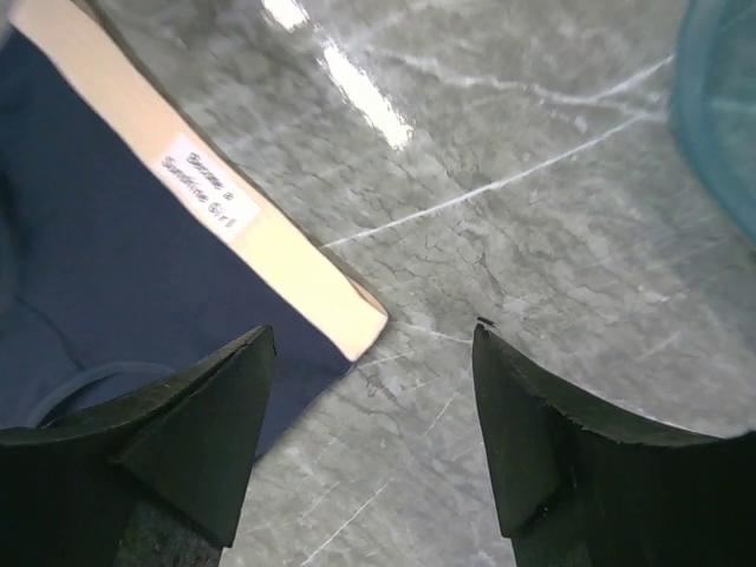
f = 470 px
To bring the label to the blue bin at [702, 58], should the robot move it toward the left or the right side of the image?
Right
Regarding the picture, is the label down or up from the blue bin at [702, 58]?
Down
